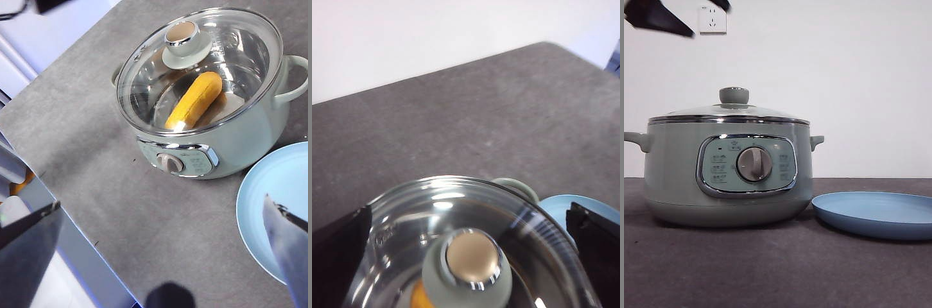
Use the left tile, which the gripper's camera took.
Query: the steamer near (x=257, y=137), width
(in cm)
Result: 24.6 cm
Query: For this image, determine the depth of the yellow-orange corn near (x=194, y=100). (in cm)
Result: 44.1 cm
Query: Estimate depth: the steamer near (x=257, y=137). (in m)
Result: 0.380 m
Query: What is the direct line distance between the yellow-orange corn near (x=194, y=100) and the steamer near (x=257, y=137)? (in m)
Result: 0.115 m
